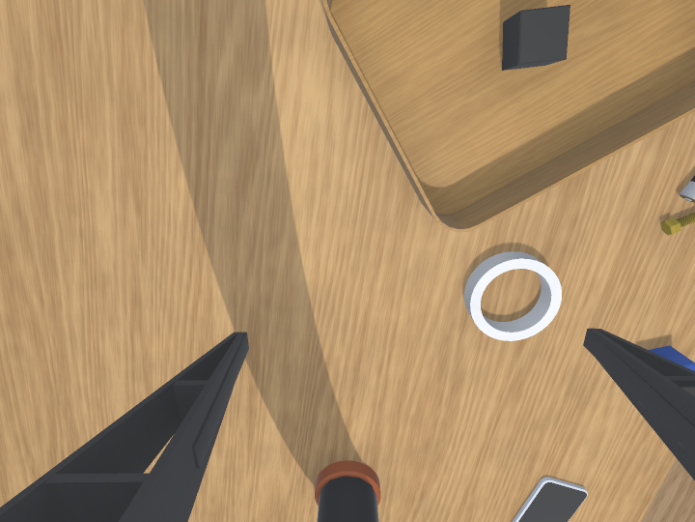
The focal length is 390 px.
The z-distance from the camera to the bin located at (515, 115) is 379 millimeters.
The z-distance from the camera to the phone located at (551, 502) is 542 millimeters.
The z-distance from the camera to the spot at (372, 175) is 402 millimeters.
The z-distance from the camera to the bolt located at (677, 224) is 402 millimeters.
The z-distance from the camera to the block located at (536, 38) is 322 millimeters.
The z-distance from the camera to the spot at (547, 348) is 469 millimeters.
